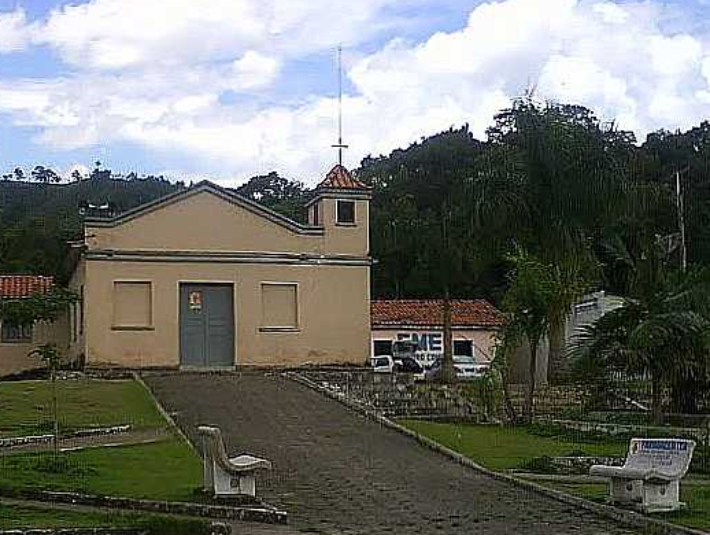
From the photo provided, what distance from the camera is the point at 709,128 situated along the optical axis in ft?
118

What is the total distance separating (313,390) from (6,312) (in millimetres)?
10283

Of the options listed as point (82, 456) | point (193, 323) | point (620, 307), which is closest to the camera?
point (82, 456)

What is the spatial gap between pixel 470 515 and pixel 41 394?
13874mm

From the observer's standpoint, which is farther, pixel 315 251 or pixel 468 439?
pixel 315 251

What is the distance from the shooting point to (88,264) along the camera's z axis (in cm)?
3093

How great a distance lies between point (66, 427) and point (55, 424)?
0.74 meters

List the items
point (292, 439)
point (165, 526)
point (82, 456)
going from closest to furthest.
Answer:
point (165, 526) → point (82, 456) → point (292, 439)

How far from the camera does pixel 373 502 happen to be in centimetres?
1381

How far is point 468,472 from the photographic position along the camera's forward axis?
16328 mm

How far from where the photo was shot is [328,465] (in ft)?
54.5

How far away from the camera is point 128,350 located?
31.0 m

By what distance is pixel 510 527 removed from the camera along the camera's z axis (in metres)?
12.4

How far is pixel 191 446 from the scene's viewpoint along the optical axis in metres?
18.2

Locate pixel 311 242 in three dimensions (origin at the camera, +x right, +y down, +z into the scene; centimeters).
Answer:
(-105, -61, 3280)

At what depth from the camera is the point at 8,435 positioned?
18781 mm

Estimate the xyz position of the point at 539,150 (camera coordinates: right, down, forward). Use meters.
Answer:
(4.31, -2.74, 32.11)

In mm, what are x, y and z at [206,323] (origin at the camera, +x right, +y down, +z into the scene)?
(-3514, 1310, 31794)

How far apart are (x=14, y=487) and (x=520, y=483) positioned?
551cm

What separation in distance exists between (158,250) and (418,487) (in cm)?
1772

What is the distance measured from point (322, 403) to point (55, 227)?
1854cm

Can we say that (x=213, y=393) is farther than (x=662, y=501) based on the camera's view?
Yes

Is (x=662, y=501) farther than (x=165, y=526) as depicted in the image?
Yes
